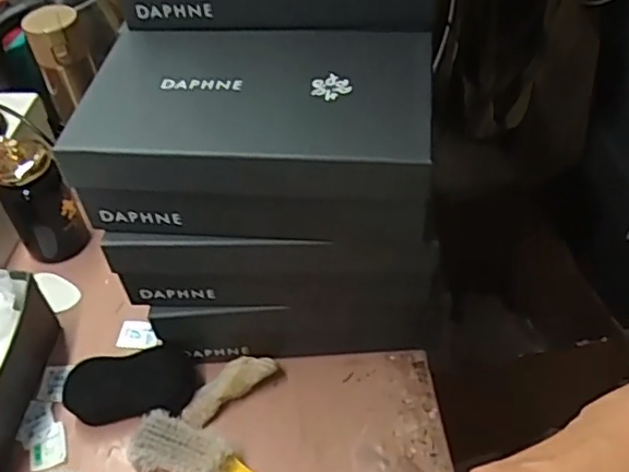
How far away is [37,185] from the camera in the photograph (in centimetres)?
75.0

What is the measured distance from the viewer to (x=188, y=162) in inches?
20.03

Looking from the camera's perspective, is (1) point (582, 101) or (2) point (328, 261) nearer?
(2) point (328, 261)

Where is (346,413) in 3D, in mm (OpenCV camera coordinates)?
(33, 182, 673)

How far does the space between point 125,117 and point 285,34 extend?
168 millimetres

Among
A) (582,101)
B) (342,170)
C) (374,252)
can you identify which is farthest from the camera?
(582,101)

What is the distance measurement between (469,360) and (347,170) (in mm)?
952

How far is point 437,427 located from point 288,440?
148 millimetres

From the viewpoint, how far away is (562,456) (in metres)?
0.283

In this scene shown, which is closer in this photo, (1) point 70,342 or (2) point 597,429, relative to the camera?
(2) point 597,429

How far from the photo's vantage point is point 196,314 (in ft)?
2.136

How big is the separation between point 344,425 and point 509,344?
2.494 ft

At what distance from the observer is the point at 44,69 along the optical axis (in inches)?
31.55

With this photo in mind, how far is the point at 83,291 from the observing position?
31.22 inches

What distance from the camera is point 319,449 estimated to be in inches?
25.65

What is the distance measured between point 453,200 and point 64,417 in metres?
0.820

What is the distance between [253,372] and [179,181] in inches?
9.33

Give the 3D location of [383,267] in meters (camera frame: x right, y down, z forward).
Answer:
(0.061, 0.028, 0.581)

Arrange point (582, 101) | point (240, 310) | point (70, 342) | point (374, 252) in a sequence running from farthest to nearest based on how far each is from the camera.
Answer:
point (582, 101) → point (70, 342) → point (240, 310) → point (374, 252)

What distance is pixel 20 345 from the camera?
2.280 ft

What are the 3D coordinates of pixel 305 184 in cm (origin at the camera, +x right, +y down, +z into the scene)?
(-0.7, -4.0, 50.6)

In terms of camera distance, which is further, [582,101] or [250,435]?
[582,101]

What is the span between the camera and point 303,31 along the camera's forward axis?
1.954 ft
